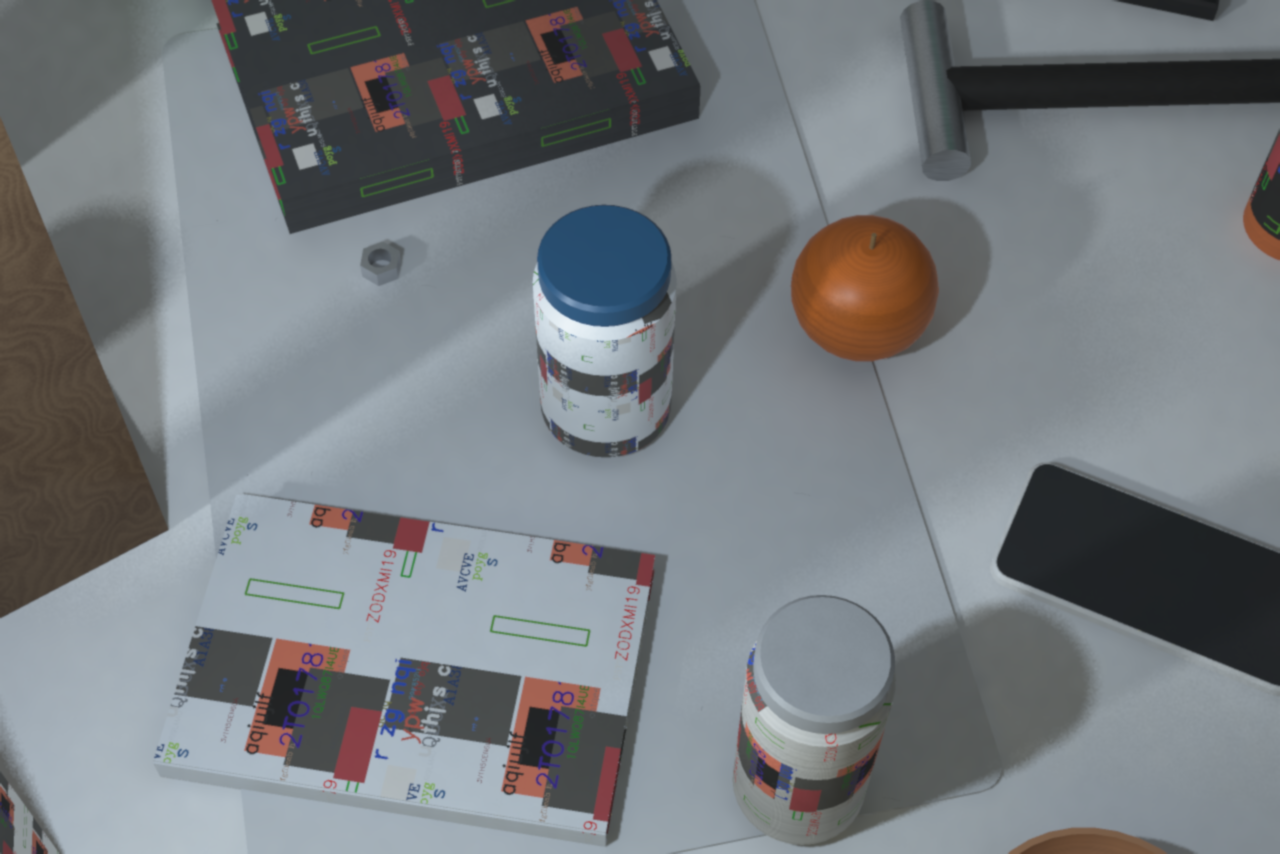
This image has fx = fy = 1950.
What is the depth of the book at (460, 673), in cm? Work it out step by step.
Physical size ~ 20.6 cm
Edges: (194, 631), (630, 701)
Size in the image = sqrt((630 - 194)**2 + (701 - 631)**2) = 442 px
Depth = focal length * physical size / size in the image = 1950 * 20.6 / 442 = 90.9 cm
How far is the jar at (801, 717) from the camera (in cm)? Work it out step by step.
Physical size ~ 5.7 cm
Edges: (742, 702), (881, 737)
Size in the image = sqrt((881 - 742)**2 + (737 - 702)**2) = 143 px
Depth = focal length * physical size / size in the image = 1950 * 5.7 / 143 = 77.7 cm
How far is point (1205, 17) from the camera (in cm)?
113.6
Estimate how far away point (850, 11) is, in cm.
114.1
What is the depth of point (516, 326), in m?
1.018
